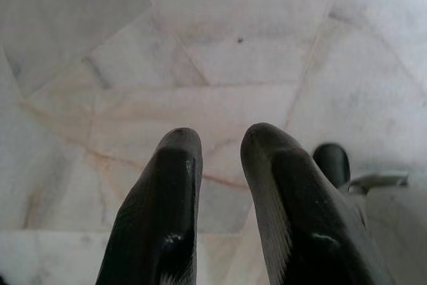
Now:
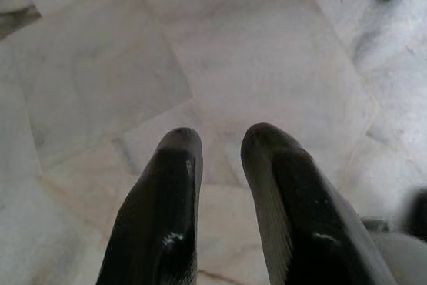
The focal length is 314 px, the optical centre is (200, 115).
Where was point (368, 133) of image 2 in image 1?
[330, 15]
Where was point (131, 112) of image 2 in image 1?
[96, 29]
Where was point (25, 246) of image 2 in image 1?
[17, 170]
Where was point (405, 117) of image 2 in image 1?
out of view
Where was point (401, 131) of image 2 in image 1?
[365, 7]
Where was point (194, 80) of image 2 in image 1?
out of view
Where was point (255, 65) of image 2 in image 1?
out of view
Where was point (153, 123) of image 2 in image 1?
[118, 36]
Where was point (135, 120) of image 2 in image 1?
[101, 36]
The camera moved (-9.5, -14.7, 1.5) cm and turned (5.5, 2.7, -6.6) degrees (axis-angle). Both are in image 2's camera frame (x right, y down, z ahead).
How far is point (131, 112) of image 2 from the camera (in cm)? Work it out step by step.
Same point in image 1: (96, 29)
Lens distortion: small
Without the rotation = (96, 29) rotated by (-5.5, -2.7, 6.6) degrees = (91, 47)
Shift in y = 47 - 112 = -65 px
Pixels from centre = 47 - 115 = -68 px
Depth = (focal length * move down - pixels from centre * move ahead) / shift = (314 * (-14.7) - (-68) * 1.5) / (-65) = (-4615.8 - (-102)) / (-65) = -4513.8 / (-65) = 69.4 cm
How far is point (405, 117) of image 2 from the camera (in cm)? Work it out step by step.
Same point in image 1: out of view, so can't triangulate
Estimated depth ≈ 63.3 cm
